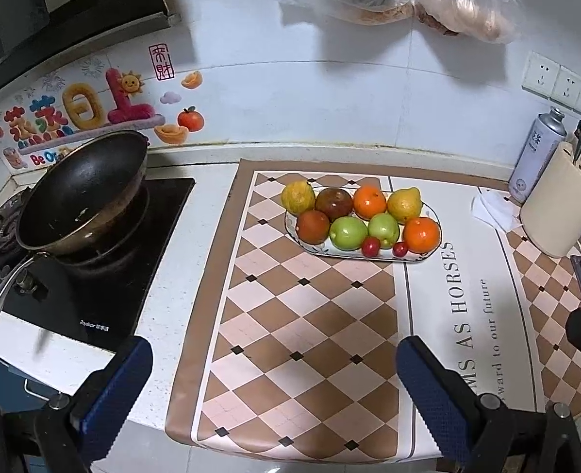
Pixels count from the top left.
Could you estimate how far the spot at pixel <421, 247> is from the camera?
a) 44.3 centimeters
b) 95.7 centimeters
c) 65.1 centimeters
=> a) 44.3 centimeters
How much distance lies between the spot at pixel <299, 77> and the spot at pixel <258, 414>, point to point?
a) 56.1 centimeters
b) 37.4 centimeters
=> a) 56.1 centimeters
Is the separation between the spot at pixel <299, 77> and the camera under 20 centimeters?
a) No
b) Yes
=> a) No
